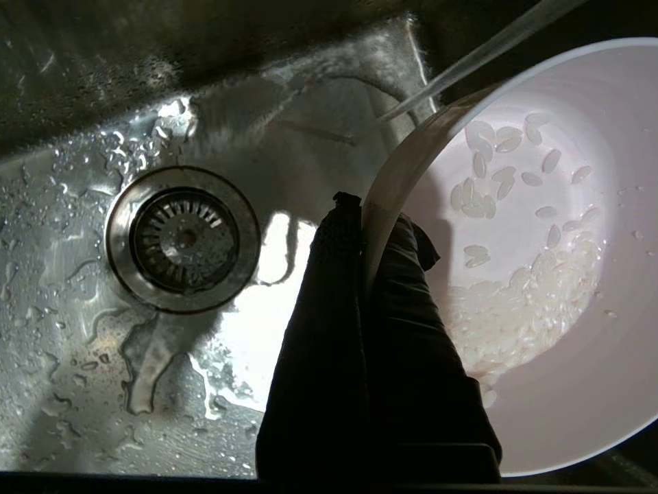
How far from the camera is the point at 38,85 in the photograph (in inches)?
9.37

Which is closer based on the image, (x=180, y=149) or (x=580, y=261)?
(x=580, y=261)

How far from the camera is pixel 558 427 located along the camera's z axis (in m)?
0.165

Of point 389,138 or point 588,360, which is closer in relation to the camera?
point 588,360

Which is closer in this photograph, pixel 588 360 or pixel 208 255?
pixel 588 360

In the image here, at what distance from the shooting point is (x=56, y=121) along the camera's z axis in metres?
0.285

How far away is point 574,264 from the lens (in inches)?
6.95

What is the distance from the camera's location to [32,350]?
12.70 inches

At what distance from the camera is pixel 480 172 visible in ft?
0.526

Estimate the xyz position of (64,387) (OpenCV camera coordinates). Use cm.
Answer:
(-20.2, 10.8, 33.2)

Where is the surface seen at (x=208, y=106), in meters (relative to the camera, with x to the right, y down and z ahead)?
(-0.088, -0.103, 0.325)

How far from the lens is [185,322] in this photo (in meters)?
0.347

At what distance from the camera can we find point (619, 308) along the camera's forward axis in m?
0.176

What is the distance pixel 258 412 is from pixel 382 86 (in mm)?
284

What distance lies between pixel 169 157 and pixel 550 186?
0.846 ft

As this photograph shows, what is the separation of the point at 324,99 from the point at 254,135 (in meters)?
0.060

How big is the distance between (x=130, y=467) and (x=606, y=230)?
0.372 meters

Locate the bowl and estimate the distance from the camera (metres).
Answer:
(630,274), 0.173 metres
